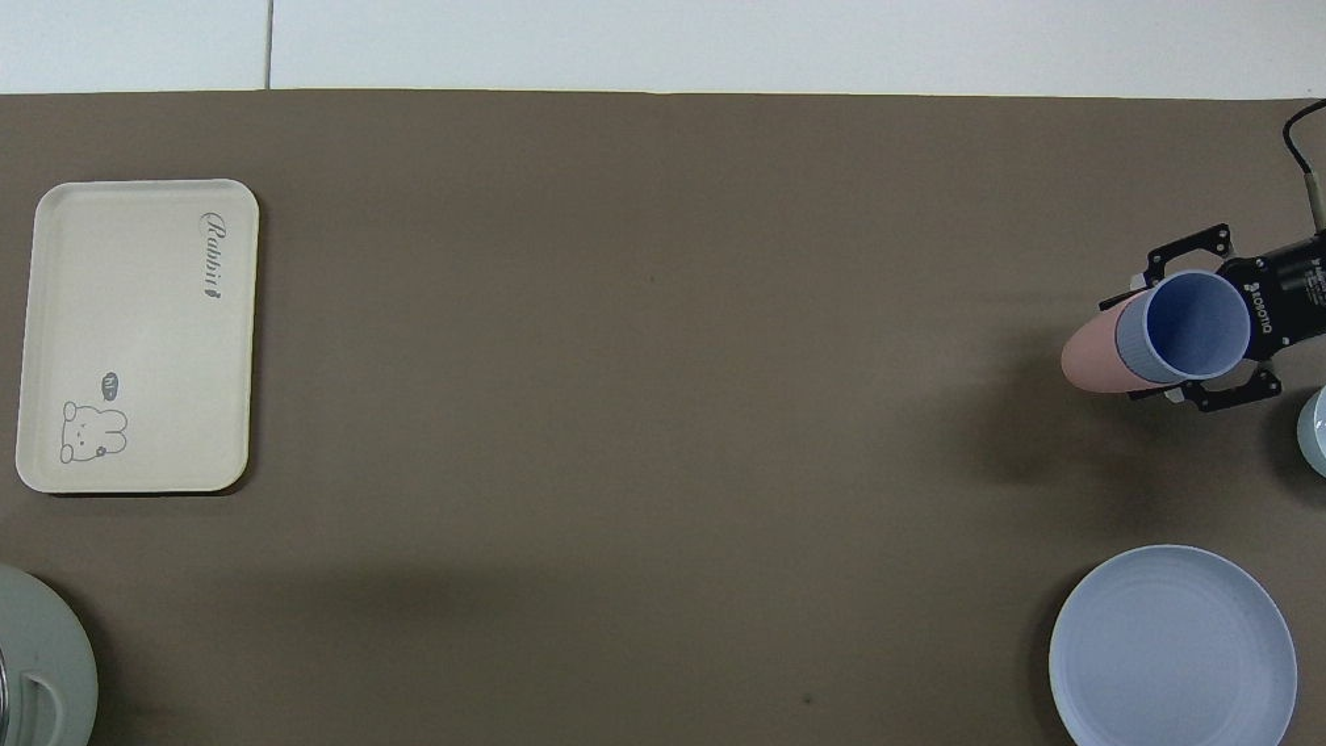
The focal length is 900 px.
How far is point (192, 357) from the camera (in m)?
0.867
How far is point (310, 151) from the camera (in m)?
0.890
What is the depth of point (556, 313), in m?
0.877
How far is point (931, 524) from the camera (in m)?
0.851
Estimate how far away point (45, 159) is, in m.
0.893
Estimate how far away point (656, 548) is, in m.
0.849
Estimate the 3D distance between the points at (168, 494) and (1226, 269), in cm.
92.4
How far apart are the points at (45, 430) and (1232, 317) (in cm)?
103.0
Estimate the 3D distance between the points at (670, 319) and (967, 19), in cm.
43.7
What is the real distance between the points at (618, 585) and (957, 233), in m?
0.478
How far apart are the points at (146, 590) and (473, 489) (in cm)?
31.9
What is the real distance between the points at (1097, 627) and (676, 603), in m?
0.393
